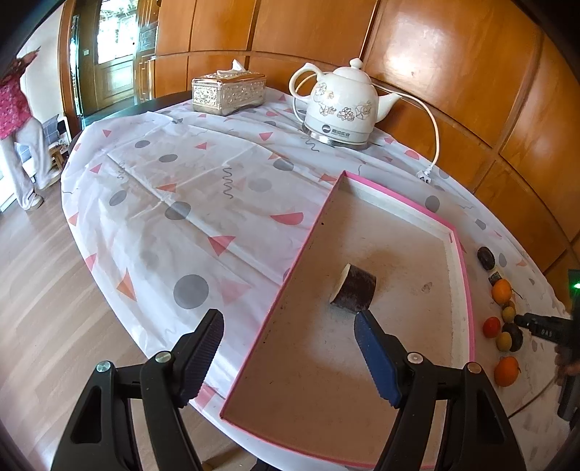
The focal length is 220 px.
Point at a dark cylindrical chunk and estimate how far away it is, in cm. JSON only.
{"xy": [353, 293], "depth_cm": 16.0}
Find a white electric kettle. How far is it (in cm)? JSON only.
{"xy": [345, 105], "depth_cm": 34.8}
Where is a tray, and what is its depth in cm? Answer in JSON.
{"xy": [303, 393], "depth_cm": 13.5}
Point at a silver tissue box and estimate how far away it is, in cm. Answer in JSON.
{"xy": [222, 92], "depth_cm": 40.1}
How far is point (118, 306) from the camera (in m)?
0.171
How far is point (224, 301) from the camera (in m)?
0.172
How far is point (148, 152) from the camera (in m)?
0.303
